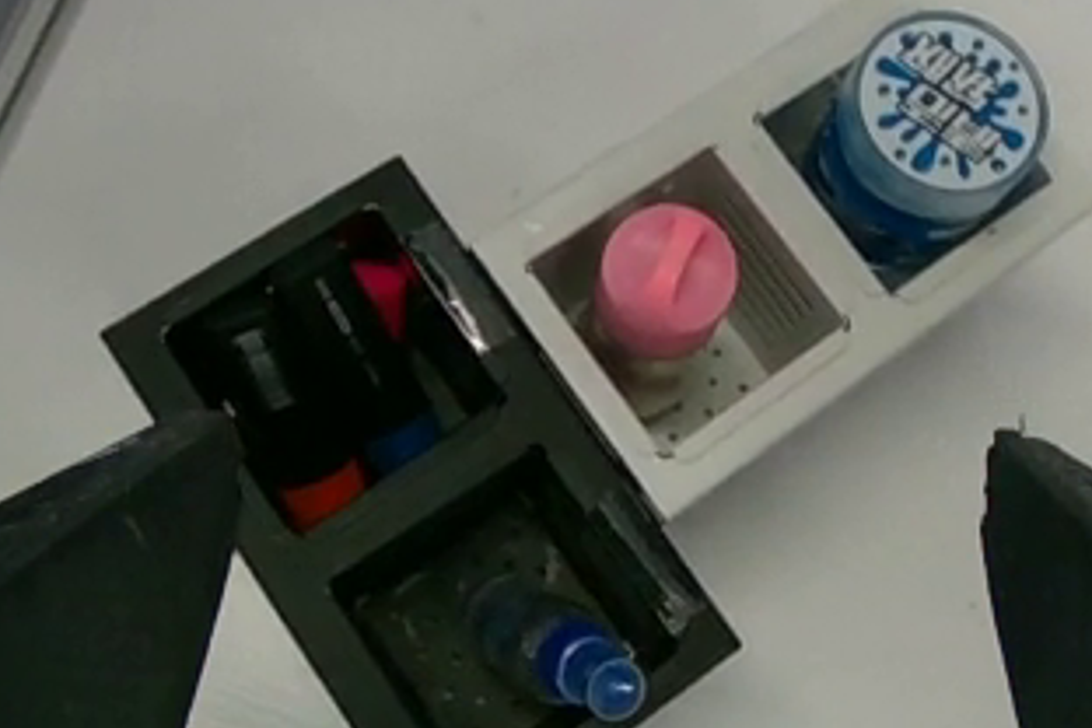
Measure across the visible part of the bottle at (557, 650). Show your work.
Actual span ≈ 3.2 cm
Opposite edges: (535, 699), (579, 603)
Apparent span = √((579 - 535)² + (699 - 603)²) = 106 px
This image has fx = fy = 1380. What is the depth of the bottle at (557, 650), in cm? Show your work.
Depth = focal length × actual span / apparent span = 1380 × 3.2 / 106 = 41.7 cm
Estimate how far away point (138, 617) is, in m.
0.122
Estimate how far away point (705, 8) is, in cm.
60.9
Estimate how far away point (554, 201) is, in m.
0.441
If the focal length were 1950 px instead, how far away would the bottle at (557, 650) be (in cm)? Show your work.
Depth = focal length × actual span / apparent span = 1950 × 3.2 / 106 = 58.9 cm
